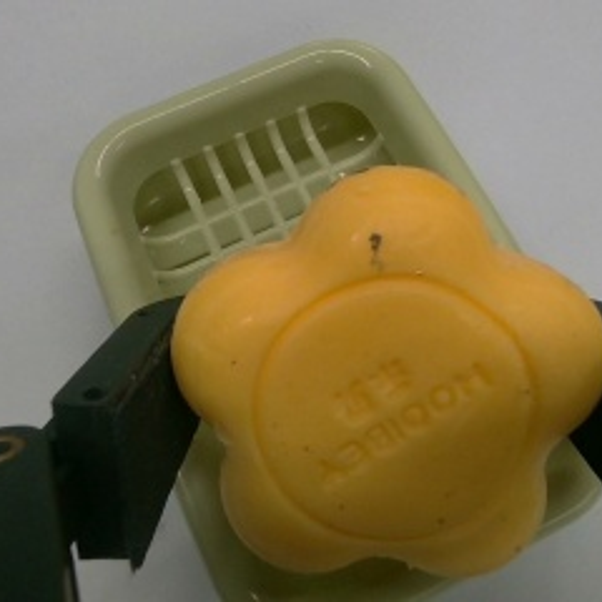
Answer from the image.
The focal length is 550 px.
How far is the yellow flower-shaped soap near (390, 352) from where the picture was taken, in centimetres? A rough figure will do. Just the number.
7

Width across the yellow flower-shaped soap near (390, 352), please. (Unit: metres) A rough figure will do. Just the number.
0.06

